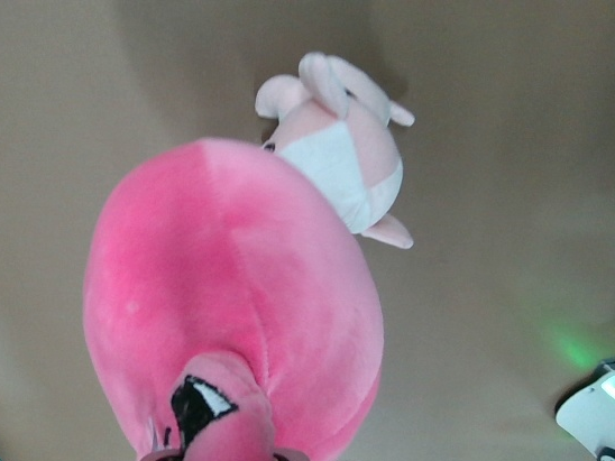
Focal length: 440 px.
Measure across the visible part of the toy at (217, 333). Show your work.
Actual size ≈ 10.8 cm
Edge pixels: (107, 397), (360, 252)
Size in the image = sqrt((360 - 107)^2 + (397 - 252)^2) = 292 px
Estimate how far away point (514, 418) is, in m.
0.756
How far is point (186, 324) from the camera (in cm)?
13.7
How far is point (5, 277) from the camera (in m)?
0.480
